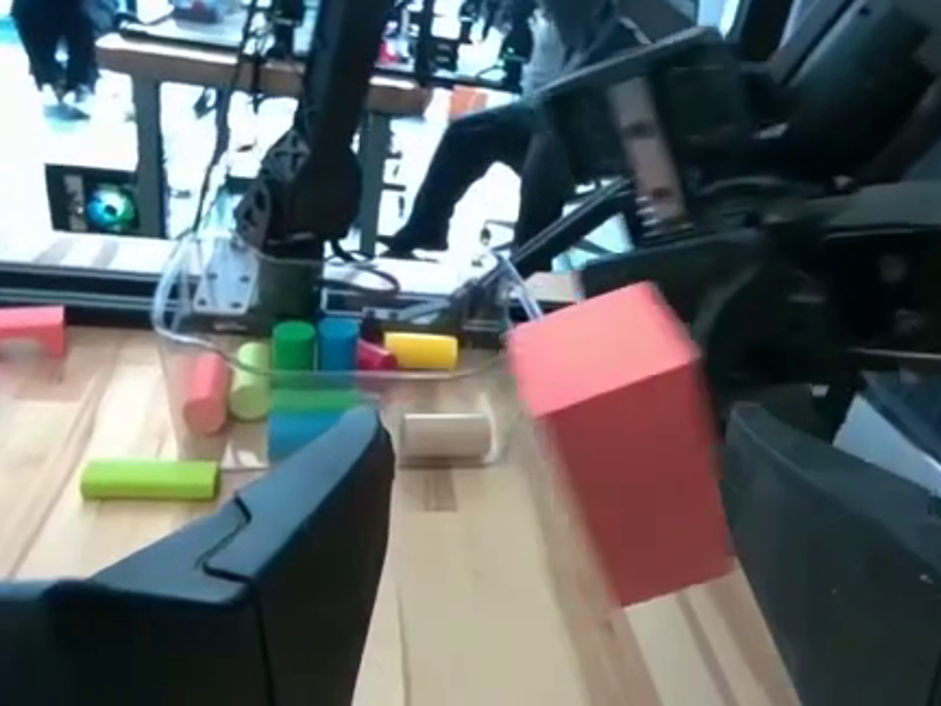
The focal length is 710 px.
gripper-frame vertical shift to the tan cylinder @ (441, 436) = down 19.1 cm
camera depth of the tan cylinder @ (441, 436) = 49.7 cm
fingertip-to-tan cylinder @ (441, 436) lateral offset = left 4.5 cm
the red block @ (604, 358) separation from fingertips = 2.8 cm
